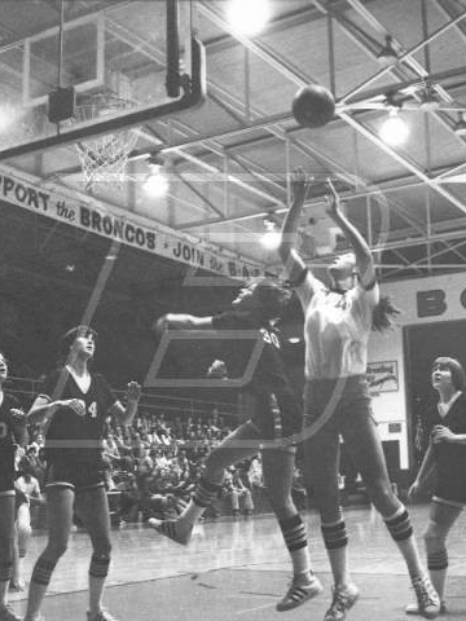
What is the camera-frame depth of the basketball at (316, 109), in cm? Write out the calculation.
Edge pixels: (291, 106), (336, 106)
Physical size across the view ≈ 28.0 cm
Size in the image = 336 - 291 = 45 px
Focal length ≈ 840 px
Depth = focal length * physical size / size in the image = 840 * 28.0 / 45 = 522.7 cm
